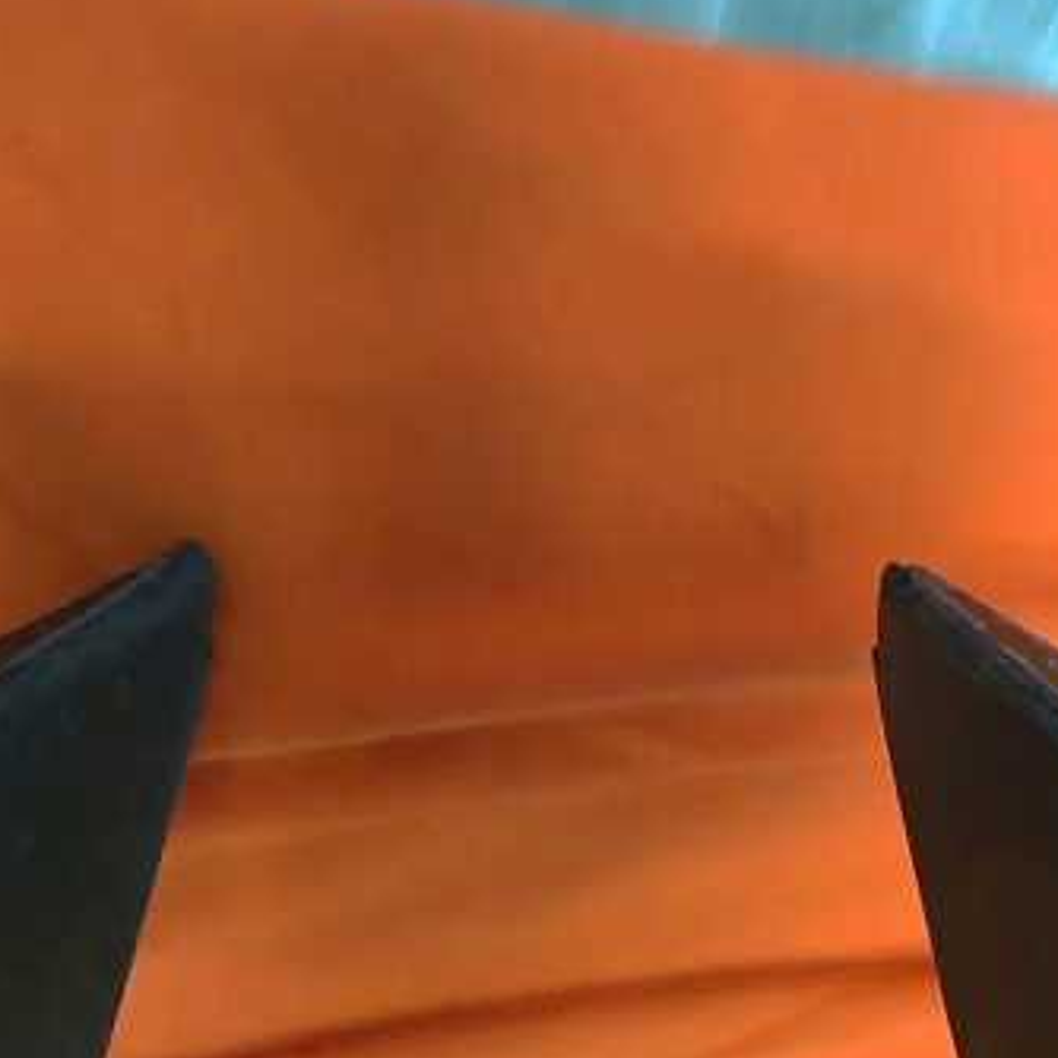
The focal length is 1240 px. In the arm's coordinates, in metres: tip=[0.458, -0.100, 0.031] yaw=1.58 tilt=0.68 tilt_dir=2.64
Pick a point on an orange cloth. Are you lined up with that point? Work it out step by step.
Orange cloth: pixel (33, 242)
Going straight down, the gripper lands at: (505, 545)
Error right in the image ≈ -0.052 m
Error up in the image ≈ 0.041 m
Image right, in the arm's axes = (cos(yaw), sin(yaw)) = (cos(1.58), sin(1.58)) = (-0.009, 1.000)
Image up, in the arm's axes = (-sin(yaw), cos(yaw)) = (-1.000, -0.009)
Move = error right × image right + error up × image up = -0.052 × (-0.009, 1.000) + 0.041 × (-1.000, -0.009) = (-0.041, -0.052) m
Goal = tip + move = (0.458, -0.100) + (-0.041, -0.052) = (0.417, -0.152) m
Distance to move = √((-0.041)² + (-0.052)²) = 0.066 m
Lined up (within 0.02 m)? 0.066 ≥ 0.02, so no
